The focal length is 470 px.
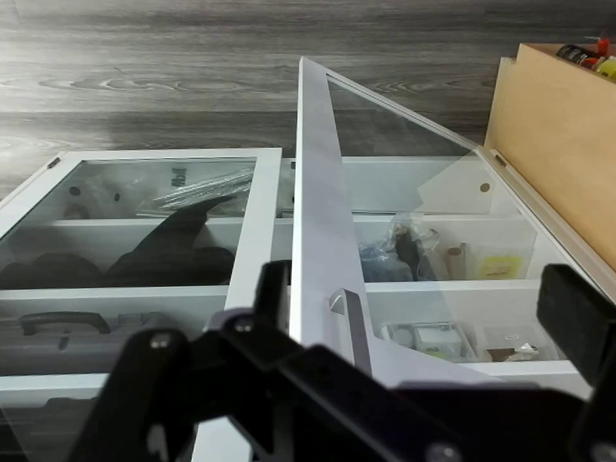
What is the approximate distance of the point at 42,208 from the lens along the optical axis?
1096 millimetres

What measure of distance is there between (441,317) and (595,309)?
0.801m

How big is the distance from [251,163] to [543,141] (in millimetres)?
744

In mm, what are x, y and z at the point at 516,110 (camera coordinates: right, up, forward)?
(556, 321, 1234)

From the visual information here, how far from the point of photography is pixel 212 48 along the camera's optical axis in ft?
4.286

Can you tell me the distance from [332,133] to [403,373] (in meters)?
0.504

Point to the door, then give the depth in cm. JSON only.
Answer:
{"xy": [324, 257], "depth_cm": 43.1}

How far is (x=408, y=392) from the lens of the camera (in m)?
0.097

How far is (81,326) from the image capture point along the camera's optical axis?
2.697 ft

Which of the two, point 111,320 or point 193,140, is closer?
point 111,320

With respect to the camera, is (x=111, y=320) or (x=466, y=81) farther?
(x=466, y=81)

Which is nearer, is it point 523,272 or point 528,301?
point 528,301

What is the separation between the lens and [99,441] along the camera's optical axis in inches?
3.17

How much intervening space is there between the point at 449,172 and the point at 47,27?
46.45 inches

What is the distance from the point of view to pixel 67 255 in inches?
43.12

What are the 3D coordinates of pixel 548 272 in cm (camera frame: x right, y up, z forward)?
(7.9, -1.4, 15.2)

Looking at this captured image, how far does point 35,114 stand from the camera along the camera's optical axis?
1.404 metres

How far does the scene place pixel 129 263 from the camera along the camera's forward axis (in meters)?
1.018
